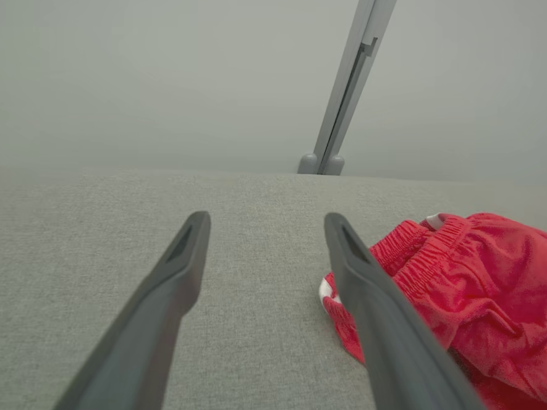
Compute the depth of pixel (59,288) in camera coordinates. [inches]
I'd say 9.1 in.

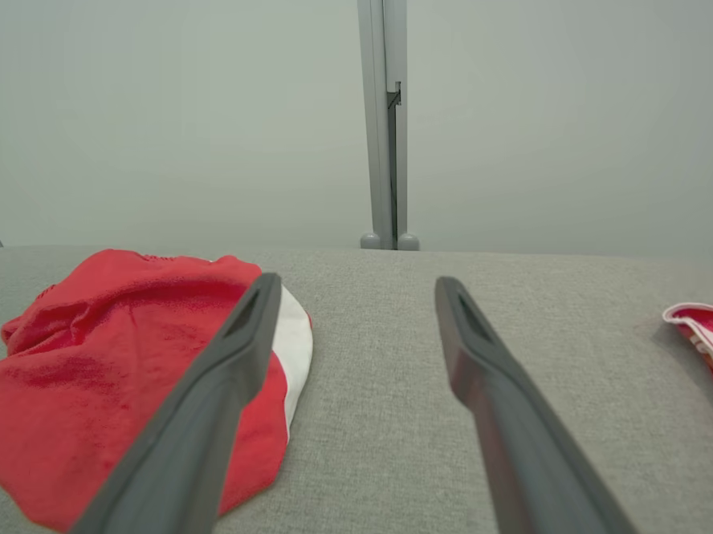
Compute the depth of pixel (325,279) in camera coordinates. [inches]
I'd say 15.1 in.

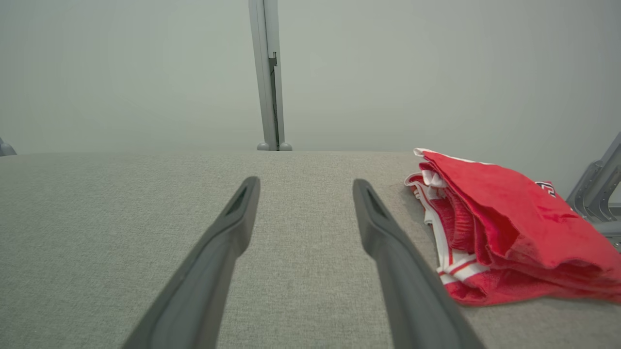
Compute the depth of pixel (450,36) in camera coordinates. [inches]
I'd say 22.7 in.

